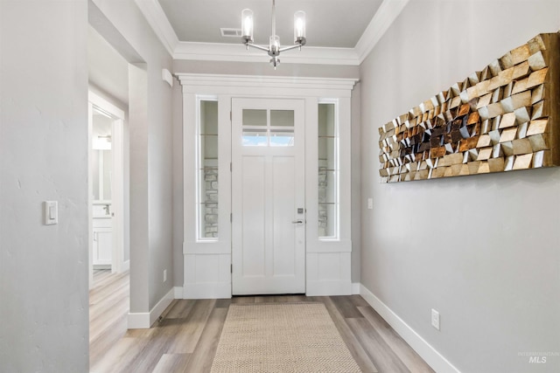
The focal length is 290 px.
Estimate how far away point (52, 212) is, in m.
1.354
